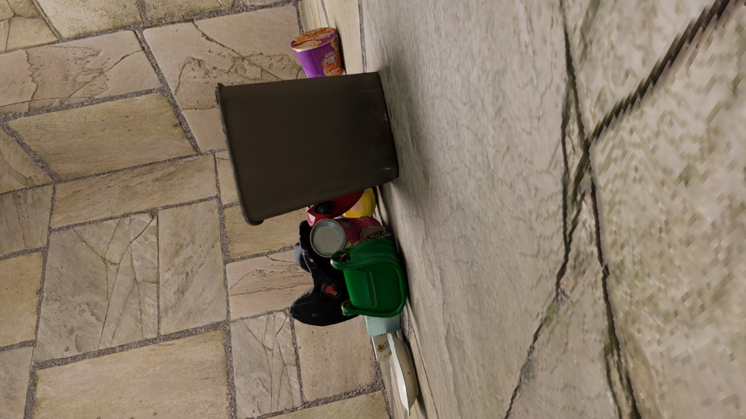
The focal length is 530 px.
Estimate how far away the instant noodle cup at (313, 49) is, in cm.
121.6
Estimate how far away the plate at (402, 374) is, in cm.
113.4
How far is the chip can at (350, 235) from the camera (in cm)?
103.1
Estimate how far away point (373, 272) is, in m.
0.879
